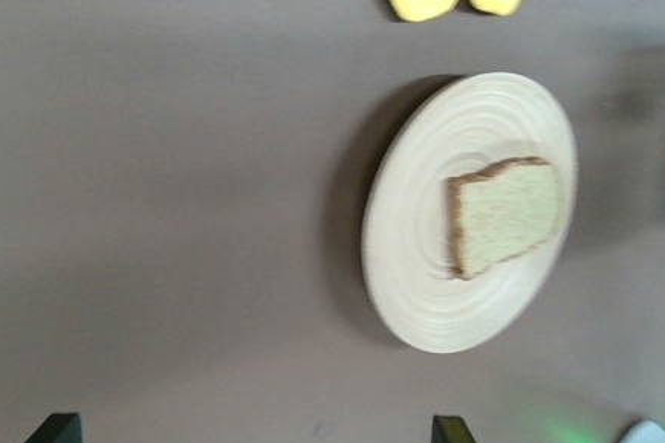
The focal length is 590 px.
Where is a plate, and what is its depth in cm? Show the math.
Position in the image: (494, 116)
Opposite edges: (423, 348), (514, 76)
Apparent size = √((514 - 423)² + (348 - 76)²) = 287 px
Actual size ≈ 29.2 cm
Depth = focal length · actual size / apparent size = 590 · 29.2 / 287 = 60.0 cm
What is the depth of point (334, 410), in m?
0.639
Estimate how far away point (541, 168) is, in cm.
64.3
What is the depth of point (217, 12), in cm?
45.7
